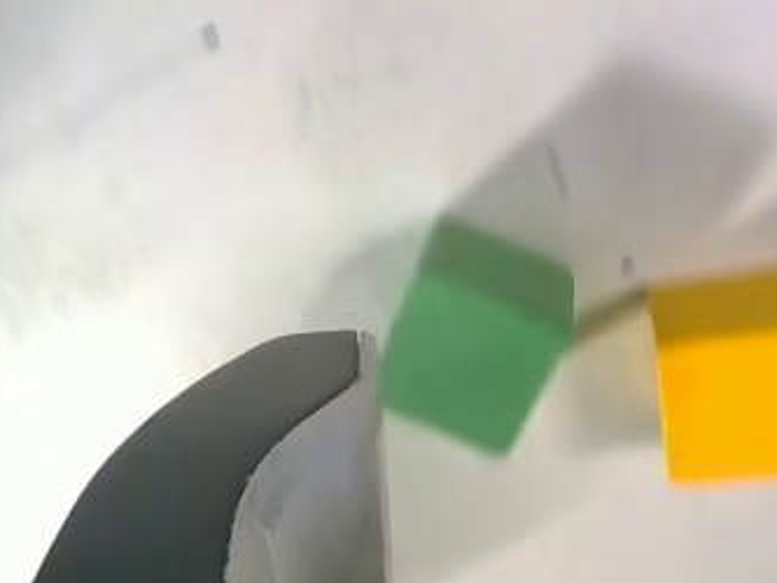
Going left to right through the image, is the yellow cube at 752,362 the first of the yellow cube at 752,362 and the small green solid cube at 481,332 you would count? Answer: No
If the camera panned right, would the yellow cube at 752,362's distance from the centre of the view grow? Answer: No
